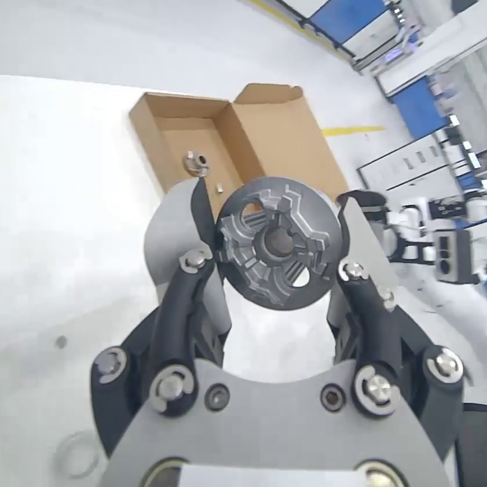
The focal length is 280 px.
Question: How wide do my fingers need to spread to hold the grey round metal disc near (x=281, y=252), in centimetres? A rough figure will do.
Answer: 5

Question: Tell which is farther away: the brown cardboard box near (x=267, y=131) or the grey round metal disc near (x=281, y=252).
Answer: brown cardboard box

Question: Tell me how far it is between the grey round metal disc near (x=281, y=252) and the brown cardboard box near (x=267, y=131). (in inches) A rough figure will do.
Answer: 23

